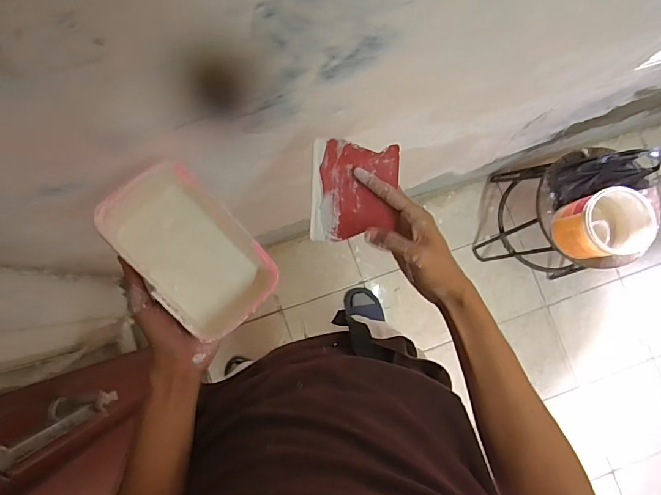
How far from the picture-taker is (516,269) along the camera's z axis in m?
1.548

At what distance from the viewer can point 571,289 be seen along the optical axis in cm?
154.3

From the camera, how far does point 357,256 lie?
1562 mm

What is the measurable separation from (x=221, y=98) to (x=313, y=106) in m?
0.124

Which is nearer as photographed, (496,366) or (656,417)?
(496,366)

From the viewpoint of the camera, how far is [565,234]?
107.8 cm

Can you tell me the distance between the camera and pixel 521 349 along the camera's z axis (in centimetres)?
150.9

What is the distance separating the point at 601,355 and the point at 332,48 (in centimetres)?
159.0

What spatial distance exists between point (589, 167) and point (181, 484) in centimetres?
107.6

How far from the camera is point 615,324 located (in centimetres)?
154.9

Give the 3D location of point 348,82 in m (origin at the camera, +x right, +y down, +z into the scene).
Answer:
(0.021, -0.189, 0.491)

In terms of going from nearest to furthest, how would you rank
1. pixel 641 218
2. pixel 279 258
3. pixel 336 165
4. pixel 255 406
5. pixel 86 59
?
pixel 86 59, pixel 255 406, pixel 336 165, pixel 641 218, pixel 279 258

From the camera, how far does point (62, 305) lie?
0.891m

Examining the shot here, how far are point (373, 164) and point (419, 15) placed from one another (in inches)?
6.45

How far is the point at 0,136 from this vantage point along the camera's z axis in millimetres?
383

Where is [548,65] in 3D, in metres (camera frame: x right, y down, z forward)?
(0.321, -0.268, 0.631)

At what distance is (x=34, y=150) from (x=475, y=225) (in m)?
1.380

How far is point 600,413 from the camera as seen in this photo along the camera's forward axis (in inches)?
60.34

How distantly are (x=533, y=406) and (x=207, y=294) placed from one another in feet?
1.181

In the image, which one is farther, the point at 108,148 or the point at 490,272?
the point at 490,272

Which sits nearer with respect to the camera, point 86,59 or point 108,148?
point 86,59

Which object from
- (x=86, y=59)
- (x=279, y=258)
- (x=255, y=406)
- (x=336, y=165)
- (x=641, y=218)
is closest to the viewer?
(x=86, y=59)

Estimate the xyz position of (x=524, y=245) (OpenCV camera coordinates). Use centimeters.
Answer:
(68.7, -0.7, 154.3)
